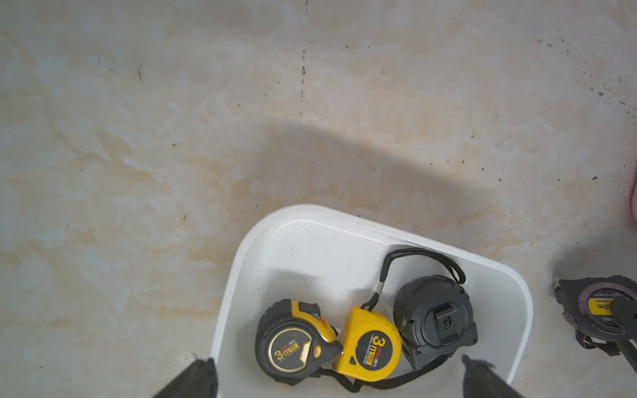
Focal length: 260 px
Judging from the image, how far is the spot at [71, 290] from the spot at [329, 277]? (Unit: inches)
8.3in
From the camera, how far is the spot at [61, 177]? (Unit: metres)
0.206m
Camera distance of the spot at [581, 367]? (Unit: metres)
0.295m
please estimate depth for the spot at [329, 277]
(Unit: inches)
9.4in
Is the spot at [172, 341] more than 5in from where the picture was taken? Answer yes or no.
yes
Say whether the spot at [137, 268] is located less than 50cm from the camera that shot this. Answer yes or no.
yes
